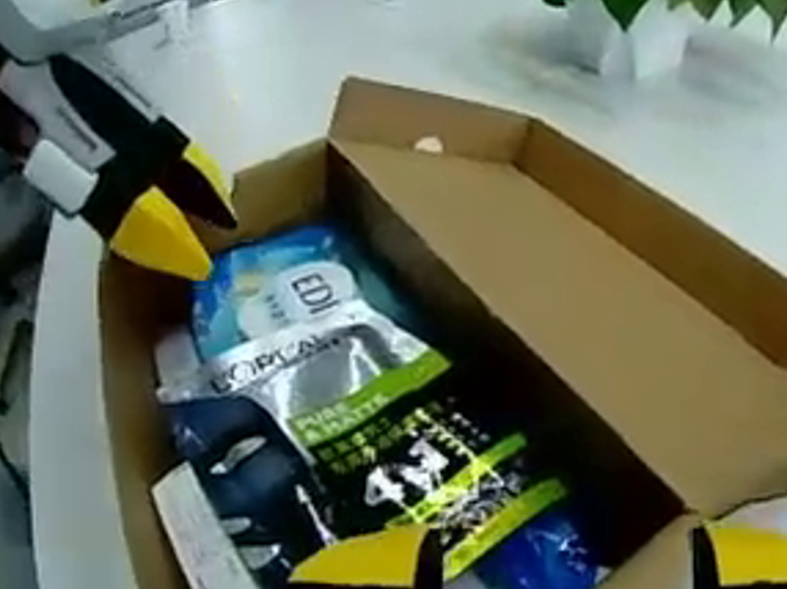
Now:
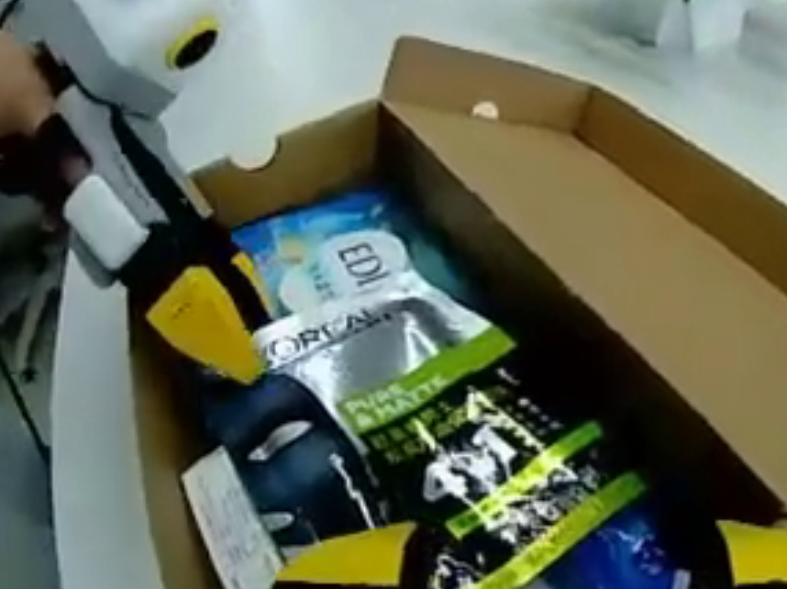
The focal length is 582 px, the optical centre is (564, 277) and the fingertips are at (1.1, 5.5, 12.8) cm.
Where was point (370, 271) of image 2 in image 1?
[321, 299]
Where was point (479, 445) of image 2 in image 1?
[416, 456]
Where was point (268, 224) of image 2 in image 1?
[226, 258]
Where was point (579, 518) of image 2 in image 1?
[504, 519]
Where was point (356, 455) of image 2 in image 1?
[305, 466]
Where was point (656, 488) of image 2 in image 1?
[576, 492]
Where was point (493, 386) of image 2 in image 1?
[430, 403]
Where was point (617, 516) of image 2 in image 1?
[540, 517]
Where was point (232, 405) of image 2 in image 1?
[196, 423]
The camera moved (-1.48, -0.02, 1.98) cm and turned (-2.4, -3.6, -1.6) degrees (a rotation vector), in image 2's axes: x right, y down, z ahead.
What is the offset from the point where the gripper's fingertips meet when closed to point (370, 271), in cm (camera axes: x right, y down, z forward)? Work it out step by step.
In image 1: (321, 299)
Lens distortion: small
Corrected for the turn = (321, 299) rotated by (2.4, 3.6, 1.6) degrees = (363, 268)
Parallax in x = 363 - 370 = -7 px, too small to triangulate
Depth ~ 27.6 cm
Right of the camera ~ -9.6 cm
Down from the camera ~ -0.3 cm
Offset = (right, down, depth) - fingertips = (-9.6, -0.3, 27.6) - (1.1, 5.5, 12.8) = (-10.7, -5.8, 14.8) cm
Between the fingers? no
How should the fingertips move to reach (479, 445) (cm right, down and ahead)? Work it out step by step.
In image 1: (416, 456)
Lens distortion: too large to triangulate
Depth ~ 18.2 cm
Right of the camera ~ -2.8 cm
Down from the camera ~ 5.5 cm
Offset = (right, down, depth) - fingertips = (-2.8, 5.5, 18.2) - (1.1, 5.5, 12.8) = (-3.9, 0.0, 5.4) cm
Between the fingers? no
